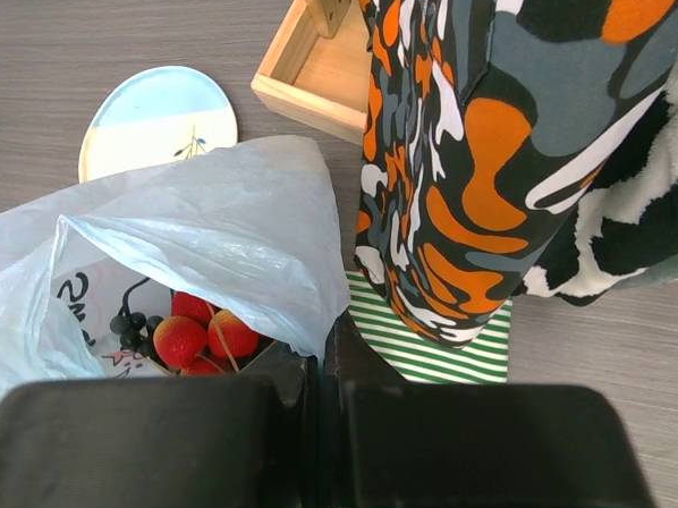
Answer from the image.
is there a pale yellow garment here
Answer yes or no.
no
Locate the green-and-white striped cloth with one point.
x=432, y=363
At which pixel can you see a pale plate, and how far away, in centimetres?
x=155, y=120, 51.8 centimeters
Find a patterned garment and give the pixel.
x=480, y=136
